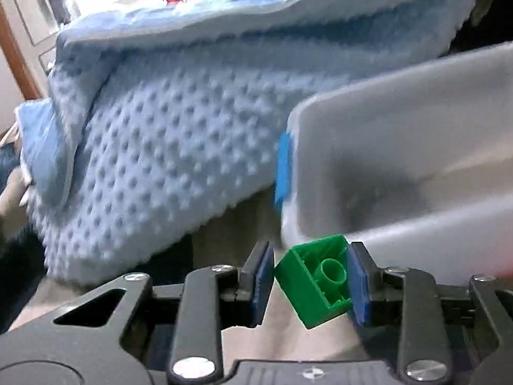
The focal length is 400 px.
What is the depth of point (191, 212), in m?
0.376
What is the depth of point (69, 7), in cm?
209.2
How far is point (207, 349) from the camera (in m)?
0.067
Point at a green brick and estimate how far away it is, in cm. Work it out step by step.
Position in the image: (318, 280)
Endpoints: (303, 243), (337, 316)
Size in pixels = sqrt((337 - 303)^2 + (316 - 243)^2) = 81 px
Actual size: about 3.0 cm
Distance from the camera = focal length * actual size / size in pixels = 400 * 3.0 / 81 = 14.8 cm
